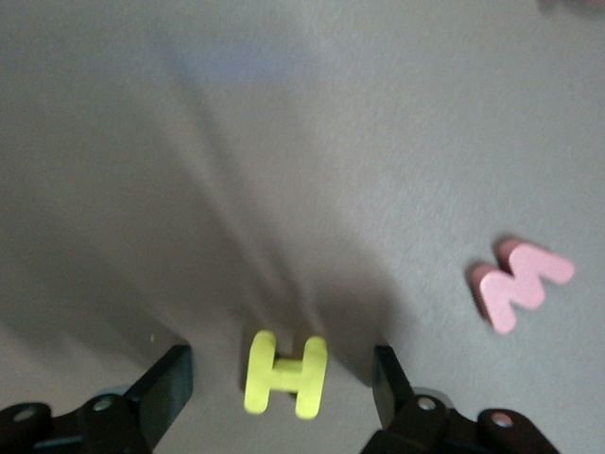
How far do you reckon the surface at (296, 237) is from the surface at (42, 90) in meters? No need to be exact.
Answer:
Around 0.10 m.
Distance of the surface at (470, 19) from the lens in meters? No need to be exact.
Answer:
Around 0.12 m.
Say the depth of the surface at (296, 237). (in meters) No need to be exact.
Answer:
Around 0.13 m.
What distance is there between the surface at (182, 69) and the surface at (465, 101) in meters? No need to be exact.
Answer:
Around 0.10 m.
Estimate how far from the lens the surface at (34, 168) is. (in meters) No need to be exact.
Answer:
Around 0.13 m.
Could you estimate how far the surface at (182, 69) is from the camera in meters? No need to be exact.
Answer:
Around 0.12 m.
